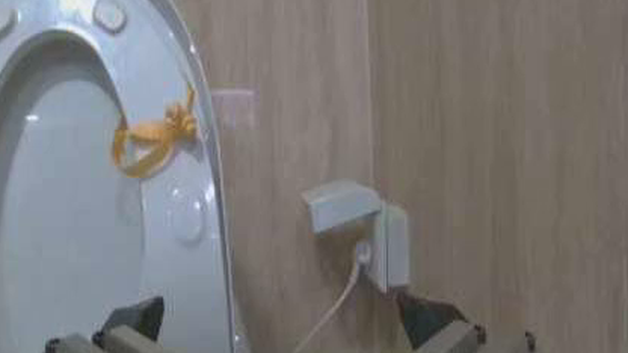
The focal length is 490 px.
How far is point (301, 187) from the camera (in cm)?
85.6
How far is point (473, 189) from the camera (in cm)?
54.6
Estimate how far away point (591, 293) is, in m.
0.38
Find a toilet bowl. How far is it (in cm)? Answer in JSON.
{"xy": [3, 233], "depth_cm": 54.5}
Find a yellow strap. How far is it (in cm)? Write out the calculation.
Pixel: (160, 135)
Opposite edges: (113, 157), (194, 116)
Size in pixels = √((194 - 113)² + (157 - 116)²) = 91 px
Real size ≈ 9.7 cm
Depth = focal length · real size / size in pixels = 490 · 9.7 / 91 = 52.2 cm
